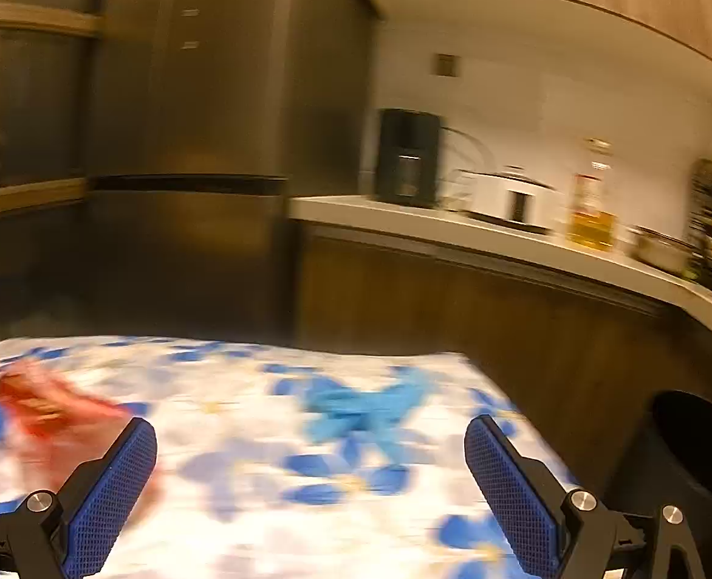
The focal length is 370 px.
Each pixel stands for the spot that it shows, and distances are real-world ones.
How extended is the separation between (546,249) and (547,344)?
22.2cm

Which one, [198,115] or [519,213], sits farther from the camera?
[519,213]

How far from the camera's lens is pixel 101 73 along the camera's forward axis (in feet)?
2.717

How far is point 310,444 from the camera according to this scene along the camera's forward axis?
0.297 metres

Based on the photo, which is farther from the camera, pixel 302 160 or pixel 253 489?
pixel 302 160

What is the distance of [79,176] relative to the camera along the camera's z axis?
0.987 meters

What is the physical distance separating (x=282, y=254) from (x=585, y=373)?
31.34 inches

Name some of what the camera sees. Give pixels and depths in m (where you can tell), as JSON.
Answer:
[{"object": "crumpled blue glove", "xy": [361, 409], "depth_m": 0.335}, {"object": "crumpled red plastic wrapper", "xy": [39, 409]}]

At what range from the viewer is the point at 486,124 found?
3.955 ft

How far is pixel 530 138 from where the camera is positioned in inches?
46.05

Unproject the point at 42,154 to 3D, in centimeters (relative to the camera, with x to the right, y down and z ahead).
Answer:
(-98.8, -47.4, 84.4)

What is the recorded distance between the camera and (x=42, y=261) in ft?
2.984

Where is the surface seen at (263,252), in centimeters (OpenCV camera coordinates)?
(-20.2, -8.3, 81.2)

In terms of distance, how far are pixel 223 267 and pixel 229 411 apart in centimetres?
58.8

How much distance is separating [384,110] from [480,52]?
50.0 cm

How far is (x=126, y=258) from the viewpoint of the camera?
0.947 metres

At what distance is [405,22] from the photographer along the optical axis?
1.180 m

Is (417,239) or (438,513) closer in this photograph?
(438,513)
